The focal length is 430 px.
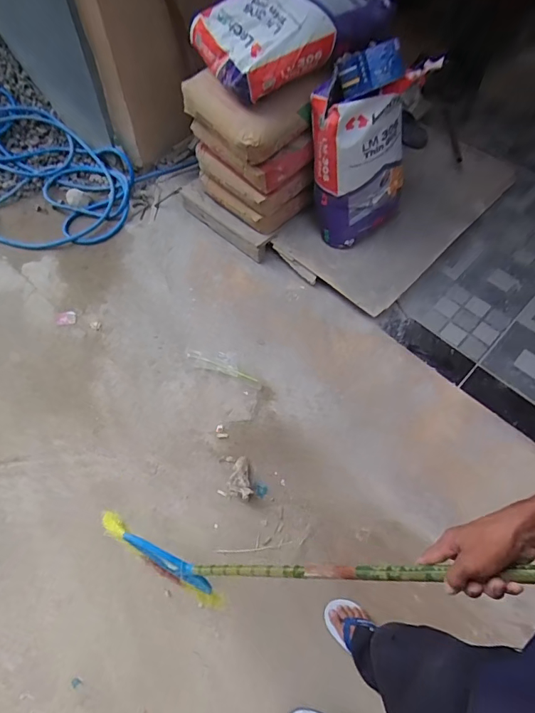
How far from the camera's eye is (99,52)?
162.5 centimetres

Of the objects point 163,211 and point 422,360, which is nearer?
point 422,360

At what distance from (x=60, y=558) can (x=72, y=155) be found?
1788 mm

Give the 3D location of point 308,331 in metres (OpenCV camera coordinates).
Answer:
(0.145, -0.087, 1.532)

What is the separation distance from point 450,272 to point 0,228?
195.2 centimetres

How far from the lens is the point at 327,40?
4.163 feet

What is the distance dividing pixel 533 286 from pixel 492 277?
138 millimetres

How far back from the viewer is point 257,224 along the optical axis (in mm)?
1600

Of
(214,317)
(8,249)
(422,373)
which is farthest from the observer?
(8,249)

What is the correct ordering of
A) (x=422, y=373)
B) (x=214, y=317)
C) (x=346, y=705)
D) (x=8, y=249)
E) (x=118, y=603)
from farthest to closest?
(x=8, y=249) > (x=214, y=317) > (x=422, y=373) > (x=118, y=603) > (x=346, y=705)

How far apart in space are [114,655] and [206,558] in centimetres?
32.1

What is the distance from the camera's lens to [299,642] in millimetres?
1134

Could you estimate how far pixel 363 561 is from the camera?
121.2 cm

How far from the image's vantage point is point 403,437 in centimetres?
137.0

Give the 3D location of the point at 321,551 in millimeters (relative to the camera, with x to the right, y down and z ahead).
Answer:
(155, 557, 1235)

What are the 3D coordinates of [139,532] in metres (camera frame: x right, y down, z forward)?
(-0.369, 0.509, 1.253)

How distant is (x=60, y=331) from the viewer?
163.6 cm

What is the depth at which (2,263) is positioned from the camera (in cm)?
176.5

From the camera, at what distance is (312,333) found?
1.53 m

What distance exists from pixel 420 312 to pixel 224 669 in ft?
4.03

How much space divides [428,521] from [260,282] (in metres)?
0.99

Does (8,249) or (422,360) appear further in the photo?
(8,249)

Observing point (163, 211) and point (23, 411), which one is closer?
point (23, 411)
